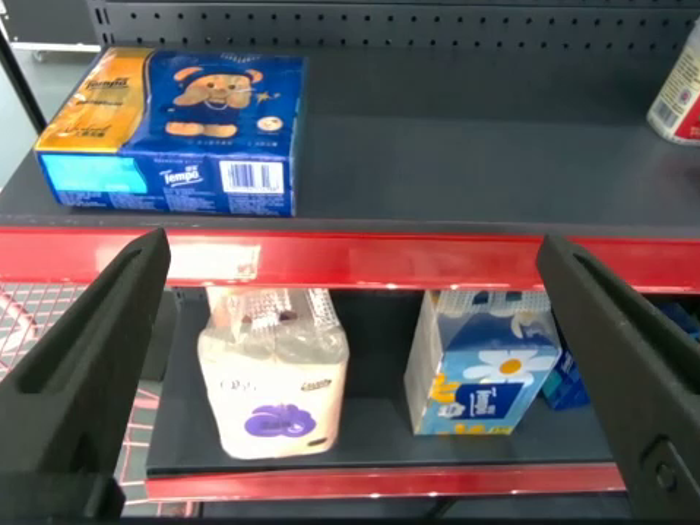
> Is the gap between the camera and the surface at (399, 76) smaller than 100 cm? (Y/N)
Y
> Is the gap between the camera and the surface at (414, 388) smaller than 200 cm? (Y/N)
Y
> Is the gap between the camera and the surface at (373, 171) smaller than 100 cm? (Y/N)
Y
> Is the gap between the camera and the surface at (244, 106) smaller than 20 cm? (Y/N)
N
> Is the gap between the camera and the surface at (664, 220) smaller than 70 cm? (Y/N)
Y
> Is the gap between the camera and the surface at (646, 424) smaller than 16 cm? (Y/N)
Y
